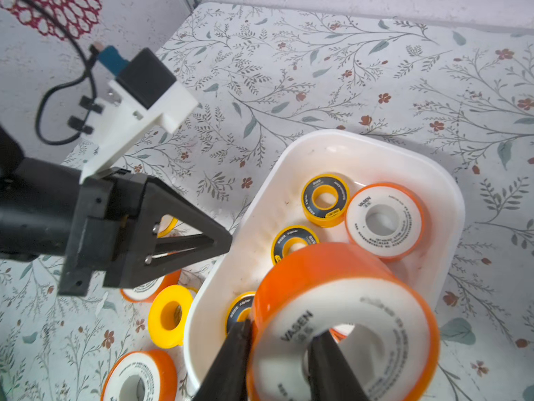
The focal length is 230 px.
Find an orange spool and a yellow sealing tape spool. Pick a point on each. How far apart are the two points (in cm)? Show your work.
Orange spool: pixel (342, 287), depth ≈ 7.2 cm
Yellow sealing tape spool: pixel (326, 216), depth ≈ 25.1 cm
Difference in the image plane ≈ 3.4 cm
Depth difference = 25.1 - 7.2 = 17.9 cm
Total distance = sqrt(difference in the image plane^2 + depth difference^2) = sqrt(3.4^2 + 17.9^2) = 18.2 cm
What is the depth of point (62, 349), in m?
0.302
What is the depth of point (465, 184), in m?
0.243
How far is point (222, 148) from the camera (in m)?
0.360
